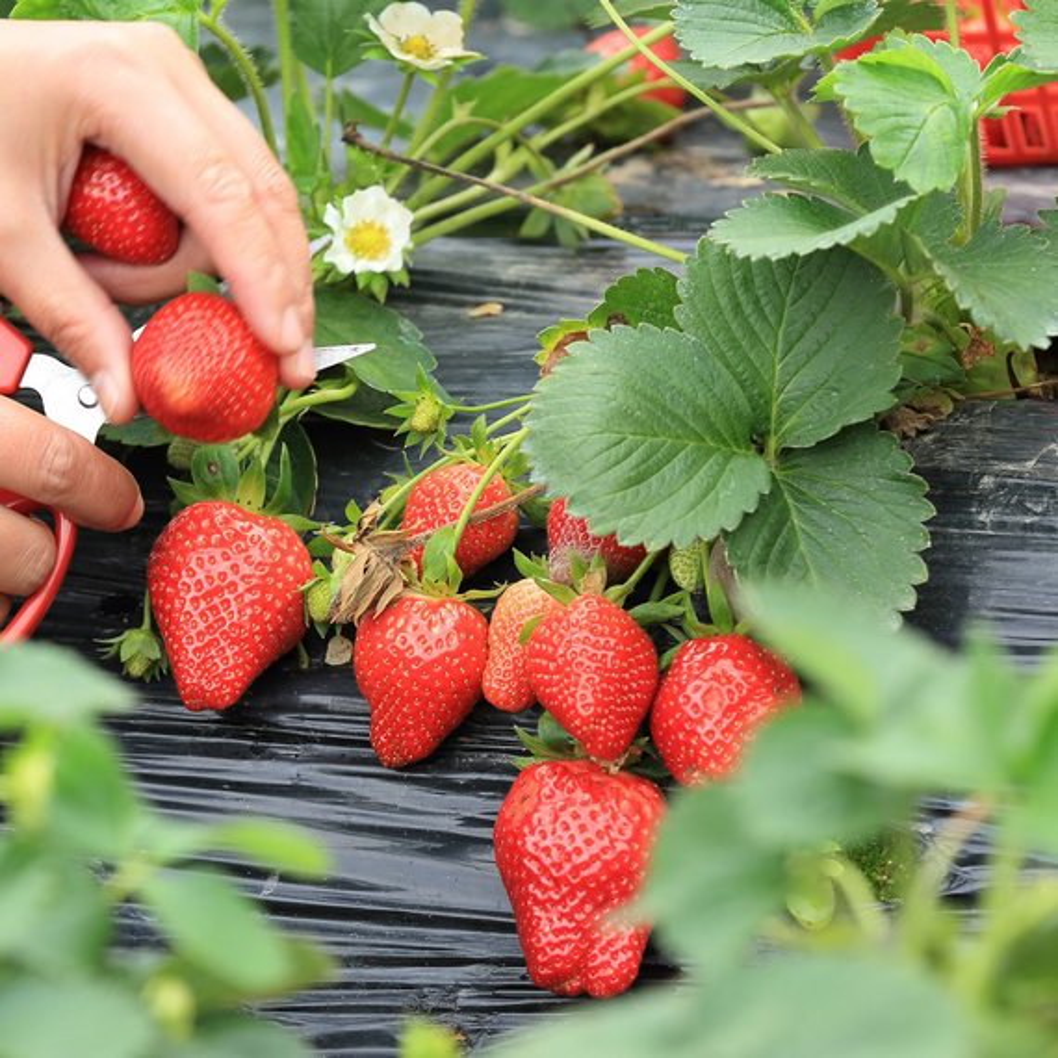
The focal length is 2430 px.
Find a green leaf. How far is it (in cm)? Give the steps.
Location: (646, 438)
Edges: (550, 375), (752, 507)
Apparent size = √((752 - 550)² + (507 - 375)²) = 241 px
Physical size ≈ 5.2 cm
Depth = focal length · physical size / apparent size = 2430 · 5.2 / 241 = 52.4 cm
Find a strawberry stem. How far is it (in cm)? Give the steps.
Location: (513, 195)
Edges: (346, 140), (683, 255)
Apparent size = √((683 - 346)² + (255 - 140)²) = 356 px
Physical size ≈ 9.8 cm
Depth = focal length · physical size / apparent size = 2430 · 9.8 / 356 = 66.9 cm
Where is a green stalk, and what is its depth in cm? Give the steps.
Location: (529, 116)
Edges: (407, 205), (670, 23)
Apparent size = √((670 - 407)² + (205 - 23)²) = 320 px
Physical size ≈ 9.4 cm
Depth = focal length · physical size / apparent size = 2430 · 9.4 / 320 = 71.4 cm
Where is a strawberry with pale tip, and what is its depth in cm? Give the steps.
Location: (578, 871)
Edges: (574, 761), (581, 993)
Apparent size = √((581 - 574)² + (993 - 761)²) = 232 px
Physical size ≈ 4.7 cm
Depth = focal length · physical size / apparent size = 2430 · 4.7 / 232 = 49.2 cm
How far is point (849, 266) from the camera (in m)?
0.54
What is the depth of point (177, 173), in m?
0.54
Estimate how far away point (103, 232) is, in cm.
56.0
